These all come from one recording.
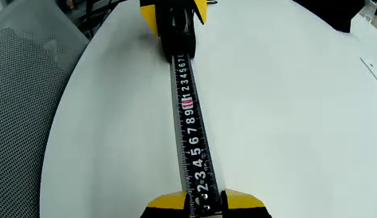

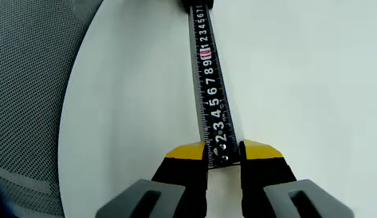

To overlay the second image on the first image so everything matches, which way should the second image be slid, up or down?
down
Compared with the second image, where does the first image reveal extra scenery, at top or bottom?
top
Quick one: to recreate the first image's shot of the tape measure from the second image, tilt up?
yes
